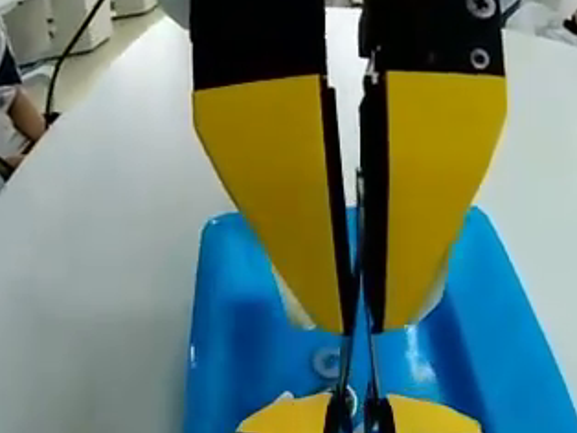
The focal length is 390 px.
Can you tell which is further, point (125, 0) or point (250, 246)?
point (125, 0)

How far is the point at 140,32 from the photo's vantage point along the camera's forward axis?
2.990 meters

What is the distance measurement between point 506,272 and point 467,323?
0.039 m

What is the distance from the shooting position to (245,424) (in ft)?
0.278

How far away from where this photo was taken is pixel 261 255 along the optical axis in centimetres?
16.9

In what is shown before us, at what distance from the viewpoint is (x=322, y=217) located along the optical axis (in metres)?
0.063

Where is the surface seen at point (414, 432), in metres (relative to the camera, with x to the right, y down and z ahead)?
(0.028, 0.051, 0.078)

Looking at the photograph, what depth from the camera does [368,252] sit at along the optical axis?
6.9 centimetres

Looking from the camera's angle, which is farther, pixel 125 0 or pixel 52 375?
pixel 125 0

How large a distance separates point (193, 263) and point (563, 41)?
6.576ft

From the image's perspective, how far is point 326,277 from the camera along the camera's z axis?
66mm

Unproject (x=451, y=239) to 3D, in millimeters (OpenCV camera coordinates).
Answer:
(27, 4, 62)

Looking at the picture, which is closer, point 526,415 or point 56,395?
point 526,415

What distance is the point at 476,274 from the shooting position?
158mm

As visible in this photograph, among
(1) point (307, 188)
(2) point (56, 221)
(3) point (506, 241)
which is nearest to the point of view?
(1) point (307, 188)

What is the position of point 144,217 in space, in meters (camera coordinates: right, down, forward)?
(-0.094, 0.000, 0.240)

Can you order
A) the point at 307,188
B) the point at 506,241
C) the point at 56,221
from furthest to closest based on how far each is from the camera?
the point at 56,221, the point at 506,241, the point at 307,188

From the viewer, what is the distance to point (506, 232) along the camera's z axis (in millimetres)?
218

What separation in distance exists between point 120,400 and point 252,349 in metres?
0.069

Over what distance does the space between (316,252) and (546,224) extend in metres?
0.230

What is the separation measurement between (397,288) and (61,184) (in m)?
0.289

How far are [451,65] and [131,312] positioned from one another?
0.187 metres

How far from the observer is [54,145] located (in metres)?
0.315
